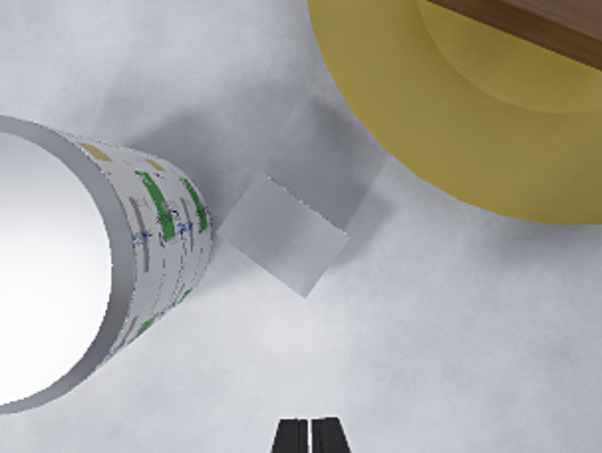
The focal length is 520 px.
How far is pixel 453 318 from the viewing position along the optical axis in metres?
0.231

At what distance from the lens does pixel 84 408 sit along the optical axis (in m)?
0.236

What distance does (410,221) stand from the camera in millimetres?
229

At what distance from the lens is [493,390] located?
232 millimetres

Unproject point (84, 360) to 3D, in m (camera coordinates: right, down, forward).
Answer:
(-0.052, 0.032, 0.123)

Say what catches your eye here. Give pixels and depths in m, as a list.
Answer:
- block [283,235]: 0.193 m
- plate [533,98]: 0.221 m
- can [14,259]: 0.121 m

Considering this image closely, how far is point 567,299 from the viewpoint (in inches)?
9.04

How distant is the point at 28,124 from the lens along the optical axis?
0.401ft

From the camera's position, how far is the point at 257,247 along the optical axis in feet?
0.634

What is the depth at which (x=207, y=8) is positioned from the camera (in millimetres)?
225

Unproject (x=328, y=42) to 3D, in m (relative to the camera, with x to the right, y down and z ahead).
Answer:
(0.011, -0.075, 0.209)

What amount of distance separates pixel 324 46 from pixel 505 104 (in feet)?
0.267
